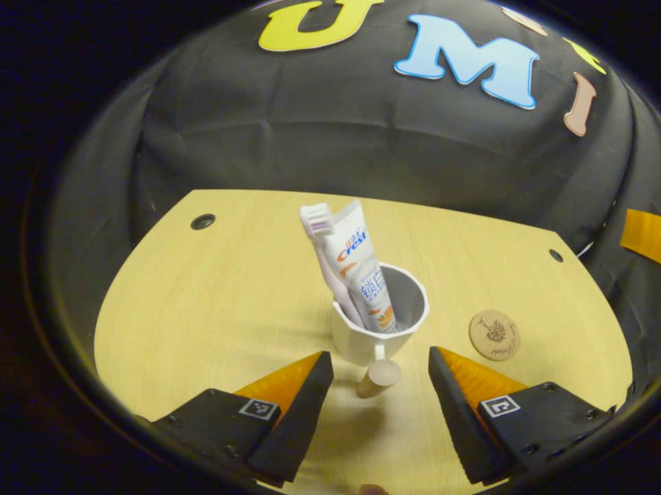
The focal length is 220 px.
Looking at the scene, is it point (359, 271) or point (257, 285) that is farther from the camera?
point (257, 285)

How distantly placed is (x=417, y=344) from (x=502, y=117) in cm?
67.3

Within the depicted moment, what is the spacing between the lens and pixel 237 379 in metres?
0.19

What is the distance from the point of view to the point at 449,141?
460mm

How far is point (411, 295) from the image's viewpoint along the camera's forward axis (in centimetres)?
19.3

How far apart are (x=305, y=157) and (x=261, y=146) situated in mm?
137

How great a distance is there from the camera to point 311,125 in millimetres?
491

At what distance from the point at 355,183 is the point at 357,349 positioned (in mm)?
510

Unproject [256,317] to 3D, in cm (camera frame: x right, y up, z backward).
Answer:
(-10.1, -10.1, -26.6)

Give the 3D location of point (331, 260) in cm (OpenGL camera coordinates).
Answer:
(0.0, -0.9, -13.9)

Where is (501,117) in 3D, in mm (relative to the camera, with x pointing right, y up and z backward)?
(440, 423, -365)

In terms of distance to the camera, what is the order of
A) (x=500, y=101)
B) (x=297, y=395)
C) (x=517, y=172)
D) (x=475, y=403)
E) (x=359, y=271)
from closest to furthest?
(x=475, y=403) → (x=297, y=395) → (x=359, y=271) → (x=500, y=101) → (x=517, y=172)

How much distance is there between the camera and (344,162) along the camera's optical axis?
54.9 centimetres

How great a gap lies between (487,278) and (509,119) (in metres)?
0.53

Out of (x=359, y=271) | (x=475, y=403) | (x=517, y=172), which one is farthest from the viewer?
(x=517, y=172)

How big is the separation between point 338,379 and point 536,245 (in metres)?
0.62

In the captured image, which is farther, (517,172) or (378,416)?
(517,172)

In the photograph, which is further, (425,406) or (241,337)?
(241,337)

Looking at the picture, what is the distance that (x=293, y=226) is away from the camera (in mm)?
431

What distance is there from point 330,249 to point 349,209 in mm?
36

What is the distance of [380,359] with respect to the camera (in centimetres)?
13.8

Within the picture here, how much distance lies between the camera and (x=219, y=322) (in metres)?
0.26

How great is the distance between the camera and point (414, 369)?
206 millimetres
